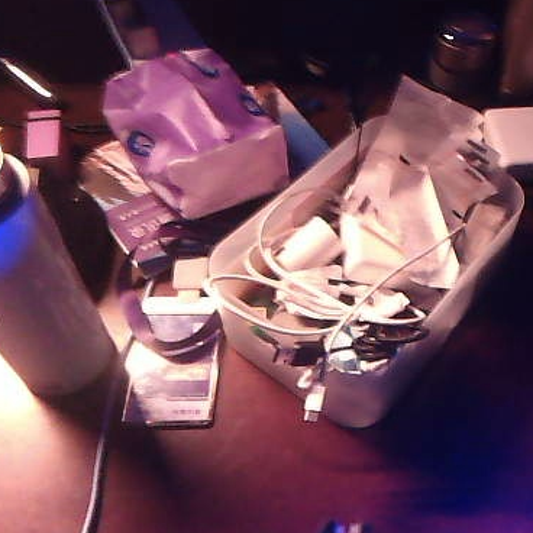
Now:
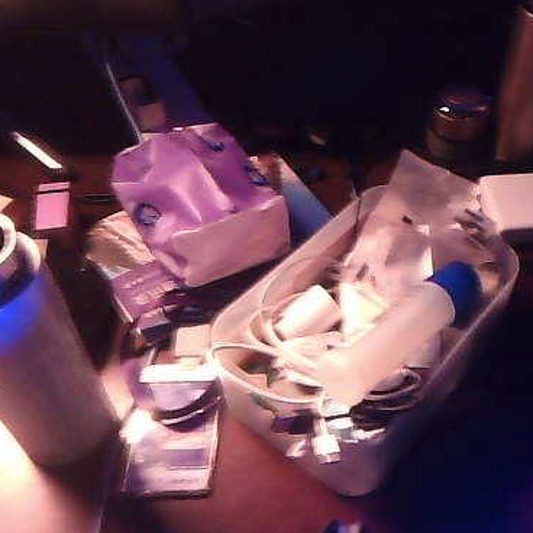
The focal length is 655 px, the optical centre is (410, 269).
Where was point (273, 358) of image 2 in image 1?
[273, 290]
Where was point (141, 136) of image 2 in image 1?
[132, 63]
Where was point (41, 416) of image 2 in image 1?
[38, 345]
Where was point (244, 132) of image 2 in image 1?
[240, 62]
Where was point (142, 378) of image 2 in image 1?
[140, 310]
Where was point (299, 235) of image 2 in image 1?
[298, 167]
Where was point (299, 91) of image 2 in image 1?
[296, 19]
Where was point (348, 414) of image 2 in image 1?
[351, 346]
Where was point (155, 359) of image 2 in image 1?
[153, 292]
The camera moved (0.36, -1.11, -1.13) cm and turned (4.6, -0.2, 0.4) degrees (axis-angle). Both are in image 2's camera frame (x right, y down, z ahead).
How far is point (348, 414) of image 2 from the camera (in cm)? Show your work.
Same point in image 1: (351, 346)
Lens distortion: small
Corrected for the turn = (351, 346) rotated by (-4.6, 0.2, -0.4) degrees = (353, 400)
Parallax in y = 400 - 414 = -14 px
Pixels from centre = 400 - 269 = 131 px
Depth = (focal length * move down - pixels from centre * move ahead) / parallax = (655 * (-1.11) - 131 * (-1.13)) / (-14) = (-727.05 - (-148.03)) / (-14) = -579.02 / (-14) = 41.4 cm
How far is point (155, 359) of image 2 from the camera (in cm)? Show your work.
Same point in image 1: (153, 292)
Lens distortion: small
Corrected for the turn = (153, 292) rotated by (-4.6, 0.2, -0.4) degrees = (154, 347)
Parallax in y = 347 - 359 = -12 px
Pixels from centre = 347 - 269 = 78 px
Depth = (focal length * move down - pixels from centre * move ahead) / parallax = (655 * (-1.11) - 78 * (-1.13)) / (-12) = (-727.05 - (-88.14)) / (-12) = -638.91 / (-12) = 53.2 cm
